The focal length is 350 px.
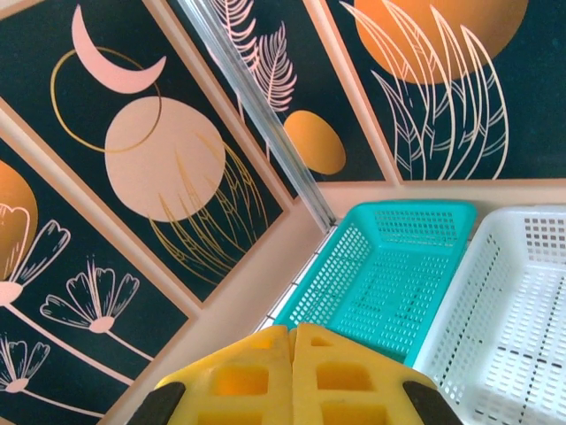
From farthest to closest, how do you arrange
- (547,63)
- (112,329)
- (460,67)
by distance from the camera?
(112,329), (460,67), (547,63)

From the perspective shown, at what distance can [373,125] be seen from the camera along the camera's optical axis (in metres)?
0.68

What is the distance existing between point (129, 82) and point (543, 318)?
2.596 ft

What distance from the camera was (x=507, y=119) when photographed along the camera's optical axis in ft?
1.70

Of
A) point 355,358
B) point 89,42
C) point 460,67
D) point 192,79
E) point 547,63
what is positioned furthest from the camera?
point 192,79

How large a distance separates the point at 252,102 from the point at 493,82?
0.49 metres

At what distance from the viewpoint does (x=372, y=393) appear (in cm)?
6.0

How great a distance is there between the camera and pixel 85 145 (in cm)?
61.8

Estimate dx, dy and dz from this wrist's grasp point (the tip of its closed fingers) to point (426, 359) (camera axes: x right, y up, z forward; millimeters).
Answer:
(181, -147, 347)

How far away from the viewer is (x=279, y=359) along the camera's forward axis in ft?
0.24

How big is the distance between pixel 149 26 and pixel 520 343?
0.83 m

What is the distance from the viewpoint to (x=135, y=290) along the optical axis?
2.265 feet

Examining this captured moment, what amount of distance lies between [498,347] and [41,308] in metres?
0.73

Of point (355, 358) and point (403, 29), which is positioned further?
point (403, 29)

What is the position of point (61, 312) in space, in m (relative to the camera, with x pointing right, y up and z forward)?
(-0.390, -0.169, 0.610)

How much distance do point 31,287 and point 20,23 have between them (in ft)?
1.39

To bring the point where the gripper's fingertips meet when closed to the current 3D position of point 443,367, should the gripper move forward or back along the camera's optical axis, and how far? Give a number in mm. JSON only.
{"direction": "forward", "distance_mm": 361}

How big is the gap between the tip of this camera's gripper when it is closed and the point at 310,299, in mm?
592

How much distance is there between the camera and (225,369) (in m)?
0.07

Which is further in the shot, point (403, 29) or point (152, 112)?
point (152, 112)

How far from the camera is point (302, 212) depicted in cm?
95.6

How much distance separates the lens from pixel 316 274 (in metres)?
0.68

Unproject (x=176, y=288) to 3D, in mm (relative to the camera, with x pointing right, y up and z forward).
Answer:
(-227, -153, 744)

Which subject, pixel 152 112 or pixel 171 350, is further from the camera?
pixel 171 350

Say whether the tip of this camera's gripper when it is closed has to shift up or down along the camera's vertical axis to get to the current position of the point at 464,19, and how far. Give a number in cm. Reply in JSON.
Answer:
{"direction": "up", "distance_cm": 29.5}

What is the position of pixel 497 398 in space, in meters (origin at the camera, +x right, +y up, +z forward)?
(0.281, -0.239, 0.453)

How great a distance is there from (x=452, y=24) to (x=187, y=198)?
0.56 meters
